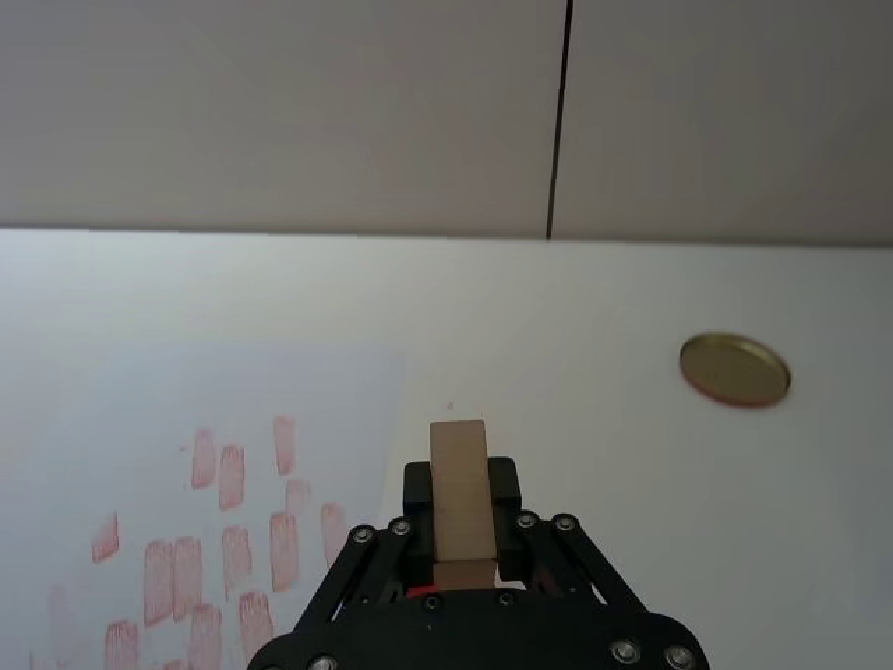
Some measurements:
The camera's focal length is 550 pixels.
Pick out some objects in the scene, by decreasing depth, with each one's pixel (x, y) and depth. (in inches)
- gold metal lid: [729, 369]; 13.8 in
- white paper sheet: [182, 490]; 11.8 in

